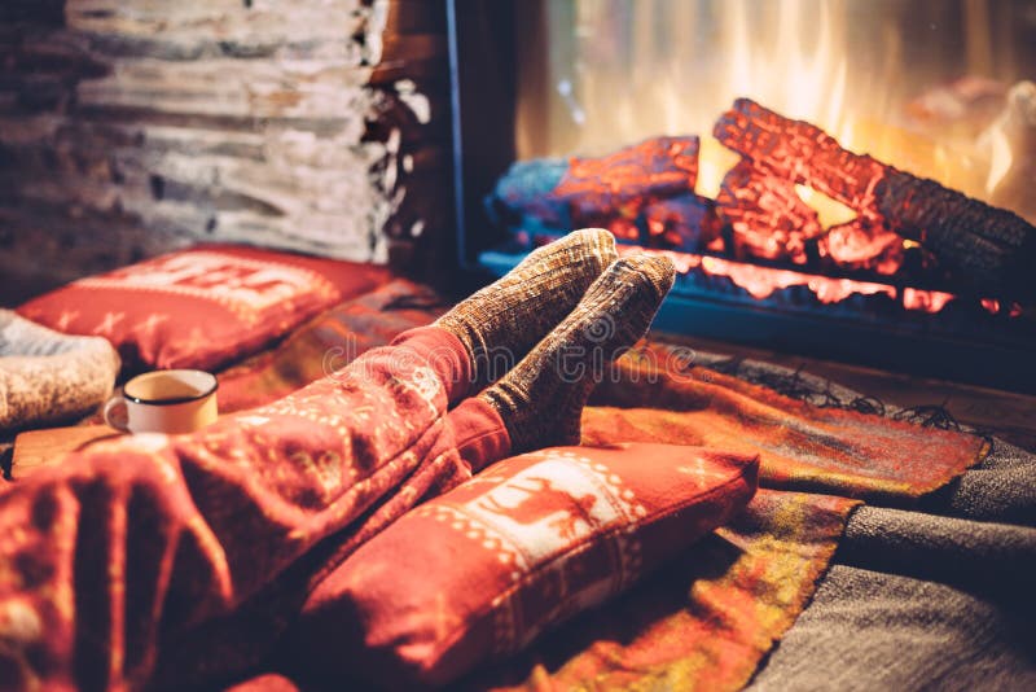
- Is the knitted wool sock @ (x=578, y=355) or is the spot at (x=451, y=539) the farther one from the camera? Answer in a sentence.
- Between the knitted wool sock @ (x=578, y=355) and the spot at (x=451, y=539), the greater distance from the camera belongs to the knitted wool sock @ (x=578, y=355).
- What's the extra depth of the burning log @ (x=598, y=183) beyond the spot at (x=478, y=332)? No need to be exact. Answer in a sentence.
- The front-to-back separation from the spot at (x=478, y=332) back to the burning log @ (x=598, y=183) is 414 mm.
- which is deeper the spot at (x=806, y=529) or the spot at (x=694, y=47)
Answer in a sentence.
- Of the pair the spot at (x=806, y=529) and the spot at (x=694, y=47), the one farther out is the spot at (x=694, y=47).
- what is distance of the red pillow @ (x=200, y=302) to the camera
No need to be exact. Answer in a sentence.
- Seen from the camera, the red pillow @ (x=200, y=302) lies at a depth of 1443 mm.
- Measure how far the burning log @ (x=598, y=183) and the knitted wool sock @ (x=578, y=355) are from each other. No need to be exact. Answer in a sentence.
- Between the burning log @ (x=598, y=183) and the knitted wool sock @ (x=578, y=355), the distance is 504 mm.
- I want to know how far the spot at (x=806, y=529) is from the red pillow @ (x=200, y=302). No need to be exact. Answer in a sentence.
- The vector from the spot at (x=806, y=529) to the red pillow @ (x=200, y=302) has a length of 752 mm.
